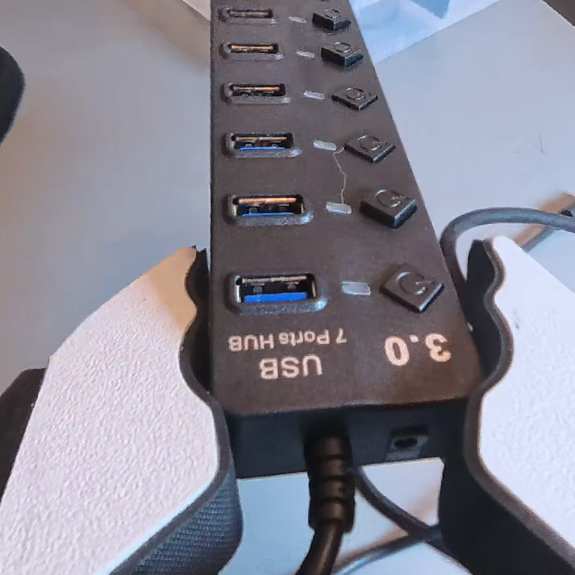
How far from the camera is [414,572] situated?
207 mm

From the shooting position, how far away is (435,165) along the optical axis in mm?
333

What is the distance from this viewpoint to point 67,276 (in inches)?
11.74

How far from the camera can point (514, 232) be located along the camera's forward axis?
0.30 m

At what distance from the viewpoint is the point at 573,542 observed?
0.06m

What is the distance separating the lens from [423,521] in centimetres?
21.8

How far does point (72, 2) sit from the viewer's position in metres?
0.45
